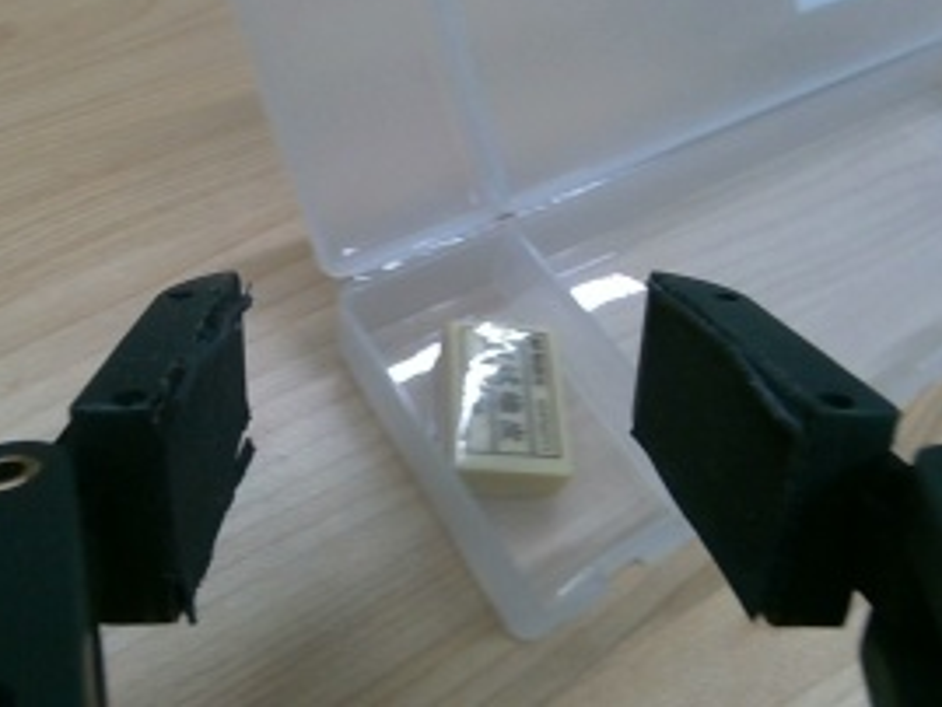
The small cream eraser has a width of 2.1cm.
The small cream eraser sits 14.5cm from the camera.
